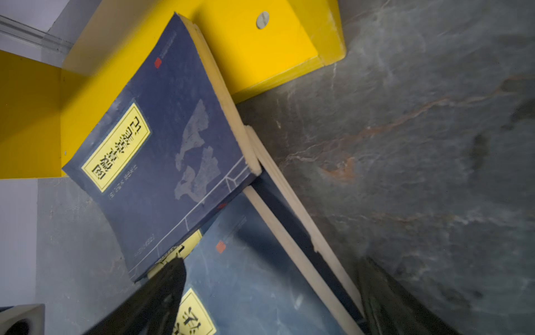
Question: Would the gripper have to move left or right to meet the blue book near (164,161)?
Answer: Left.

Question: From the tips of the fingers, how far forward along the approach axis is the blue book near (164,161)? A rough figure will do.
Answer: Approx. 7 centimeters.

